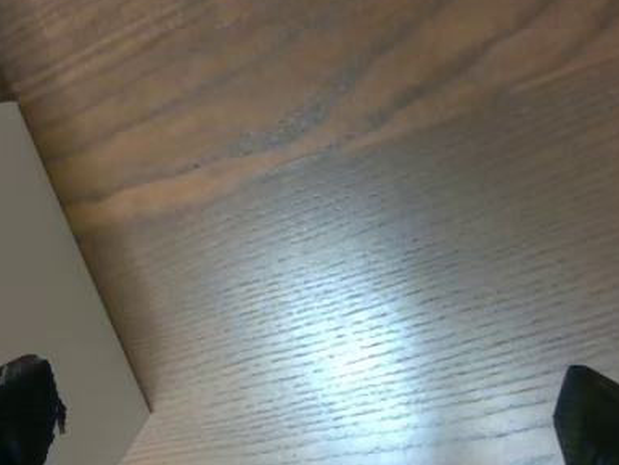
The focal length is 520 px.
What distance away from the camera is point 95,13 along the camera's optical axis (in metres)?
0.231

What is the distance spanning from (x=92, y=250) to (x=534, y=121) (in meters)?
0.223

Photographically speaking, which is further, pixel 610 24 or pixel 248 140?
pixel 248 140

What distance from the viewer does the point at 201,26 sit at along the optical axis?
225mm

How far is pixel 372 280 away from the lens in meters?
0.253

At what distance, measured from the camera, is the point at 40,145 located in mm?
258

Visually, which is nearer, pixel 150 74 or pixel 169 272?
pixel 150 74

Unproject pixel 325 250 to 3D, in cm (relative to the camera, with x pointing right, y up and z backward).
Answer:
(0.8, -0.8, -25.2)

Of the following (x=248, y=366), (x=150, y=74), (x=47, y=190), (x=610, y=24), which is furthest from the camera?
(x=248, y=366)

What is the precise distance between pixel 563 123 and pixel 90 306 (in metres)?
0.243

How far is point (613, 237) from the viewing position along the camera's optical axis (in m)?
0.228

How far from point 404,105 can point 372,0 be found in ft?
0.147

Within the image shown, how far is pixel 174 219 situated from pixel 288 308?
73 millimetres

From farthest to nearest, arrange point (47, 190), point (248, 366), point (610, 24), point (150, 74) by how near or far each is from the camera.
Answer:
point (248, 366) → point (47, 190) → point (150, 74) → point (610, 24)

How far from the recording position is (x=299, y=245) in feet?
0.831

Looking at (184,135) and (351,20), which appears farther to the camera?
(184,135)

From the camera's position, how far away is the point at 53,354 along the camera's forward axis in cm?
24.1

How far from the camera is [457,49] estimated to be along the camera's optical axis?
0.693 feet

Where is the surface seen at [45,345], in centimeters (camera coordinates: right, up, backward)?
(-12.1, -5.2, -23.8)

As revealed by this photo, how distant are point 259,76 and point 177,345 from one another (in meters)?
0.151

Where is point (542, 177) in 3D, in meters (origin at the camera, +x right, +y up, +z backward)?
(0.100, 0.023, -0.224)

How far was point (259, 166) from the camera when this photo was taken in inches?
9.57

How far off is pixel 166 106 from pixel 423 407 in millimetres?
198
